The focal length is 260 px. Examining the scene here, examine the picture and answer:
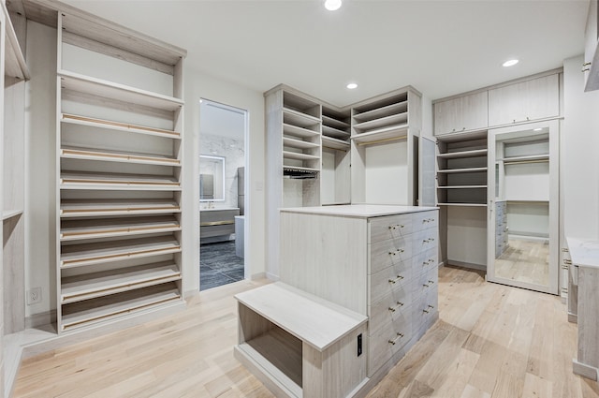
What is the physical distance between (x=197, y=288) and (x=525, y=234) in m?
4.04

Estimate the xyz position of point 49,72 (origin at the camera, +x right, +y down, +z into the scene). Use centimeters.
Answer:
(-210, -106, 218)

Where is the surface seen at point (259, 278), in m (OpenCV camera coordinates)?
(-0.55, 1.10, 3.61)

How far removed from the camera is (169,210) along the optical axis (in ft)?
8.43

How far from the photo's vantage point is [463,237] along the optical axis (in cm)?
414

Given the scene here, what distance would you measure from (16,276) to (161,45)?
7.56 ft

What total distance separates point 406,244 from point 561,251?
2450mm

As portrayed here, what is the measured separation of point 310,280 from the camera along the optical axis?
1.85m

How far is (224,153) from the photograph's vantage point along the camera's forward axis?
6977mm

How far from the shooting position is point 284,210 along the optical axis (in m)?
2.04

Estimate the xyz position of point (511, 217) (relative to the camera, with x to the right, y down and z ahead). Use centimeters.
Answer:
(271, 24, 333)

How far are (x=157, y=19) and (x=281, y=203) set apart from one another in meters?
2.23

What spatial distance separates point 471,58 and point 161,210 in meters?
3.55

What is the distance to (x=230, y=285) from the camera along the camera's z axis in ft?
11.0

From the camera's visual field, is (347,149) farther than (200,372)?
Yes

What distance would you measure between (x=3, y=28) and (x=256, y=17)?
154cm

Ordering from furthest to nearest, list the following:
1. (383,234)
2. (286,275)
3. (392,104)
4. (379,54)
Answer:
1. (392,104)
2. (379,54)
3. (286,275)
4. (383,234)

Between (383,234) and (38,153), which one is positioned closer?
(383,234)

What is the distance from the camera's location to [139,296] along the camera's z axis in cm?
258

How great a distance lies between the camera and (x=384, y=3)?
77.3 inches

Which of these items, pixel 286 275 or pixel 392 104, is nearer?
pixel 286 275

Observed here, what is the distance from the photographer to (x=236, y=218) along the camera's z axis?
496 centimetres

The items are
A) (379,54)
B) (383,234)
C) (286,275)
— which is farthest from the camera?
(379,54)
